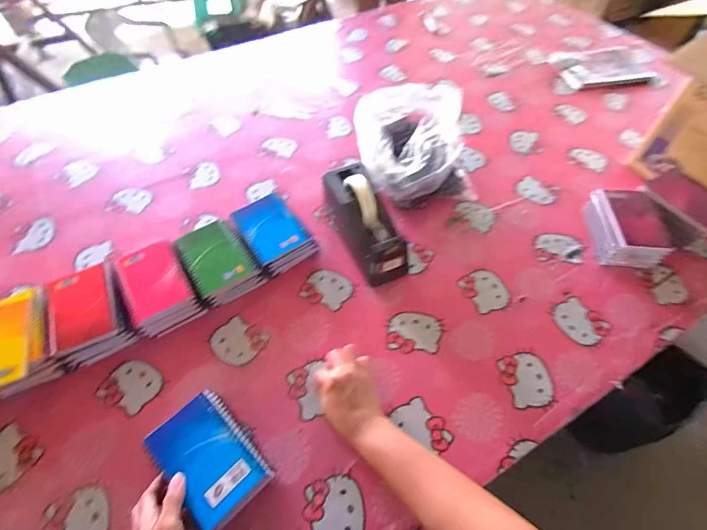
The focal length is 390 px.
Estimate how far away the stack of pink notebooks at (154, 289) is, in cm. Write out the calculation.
Endpoints: (137, 249), (175, 328)
Physical size ≈ 14.1 cm
Size in pixels = sqrt((175 - 137)^2 + (328 - 249)^2) = 88 px
Depth = focal length * physical size / size in pixels = 390 * 14.1 / 88 = 62.5 cm
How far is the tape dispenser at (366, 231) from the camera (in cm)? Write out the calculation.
Endpoints: (334, 170), (395, 279)
Physical size ≈ 21.4 cm
Size in pixels = sqrt((395 - 334)^2 + (279 - 170)^2) = 125 px
Depth = focal length * physical size / size in pixels = 390 * 21.4 / 125 = 66.8 cm
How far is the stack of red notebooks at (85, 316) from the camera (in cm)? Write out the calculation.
Endpoints: (66, 276), (99, 360)
Physical size ≈ 14.0 cm
Size in pixels = sqrt((99 - 66)^2 + (360 - 276)^2) = 90 px
Depth = focal length * physical size / size in pixels = 390 * 14.0 / 90 = 60.7 cm
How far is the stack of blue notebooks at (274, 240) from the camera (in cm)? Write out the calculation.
Endpoints: (253, 202), (295, 265)
Physical size ≈ 13.4 cm
Size in pixels = sqrt((295 - 253)^2 + (265 - 202)^2) = 76 px
Depth = focal length * physical size / size in pixels = 390 * 13.4 / 76 = 68.8 cm
